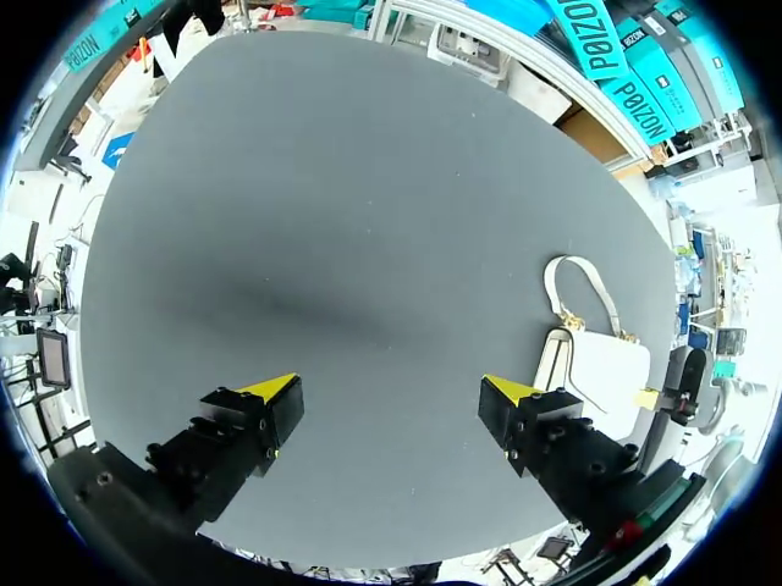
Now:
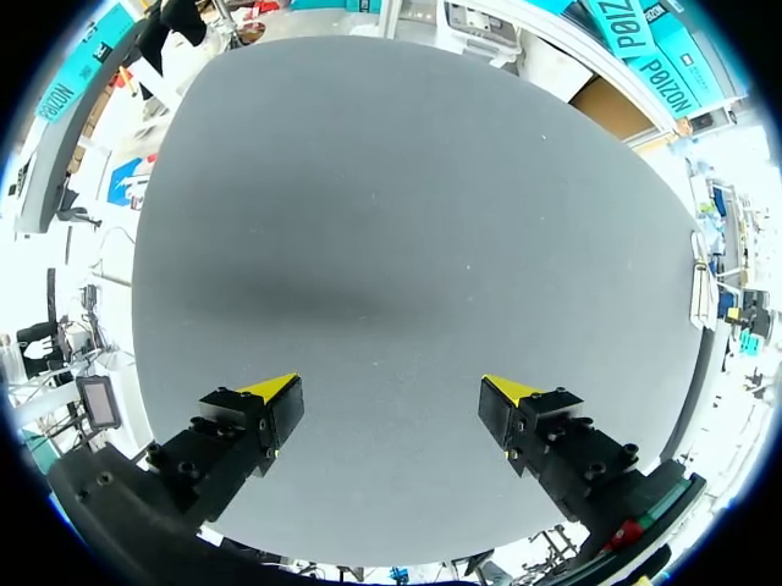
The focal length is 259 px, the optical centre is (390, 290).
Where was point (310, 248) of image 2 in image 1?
[240, 177]
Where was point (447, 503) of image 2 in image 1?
[345, 484]
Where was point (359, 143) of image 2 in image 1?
[300, 107]
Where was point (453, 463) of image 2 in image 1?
[346, 426]
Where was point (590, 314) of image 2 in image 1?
[518, 283]
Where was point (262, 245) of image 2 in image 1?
[205, 174]
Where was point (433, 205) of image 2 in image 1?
[347, 153]
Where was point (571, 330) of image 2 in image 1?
[492, 293]
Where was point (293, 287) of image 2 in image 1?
[218, 207]
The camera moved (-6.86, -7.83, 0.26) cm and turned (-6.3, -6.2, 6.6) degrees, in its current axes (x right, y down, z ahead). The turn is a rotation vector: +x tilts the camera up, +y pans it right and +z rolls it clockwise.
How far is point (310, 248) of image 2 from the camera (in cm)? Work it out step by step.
Match in image 1: (240, 177)
Lens distortion: too large to triangulate
Depth by eye ≈ 19.6 cm
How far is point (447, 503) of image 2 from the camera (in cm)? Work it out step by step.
Match in image 1: (345, 484)
Lens distortion: too large to triangulate
Depth by eye ≈ 22.3 cm
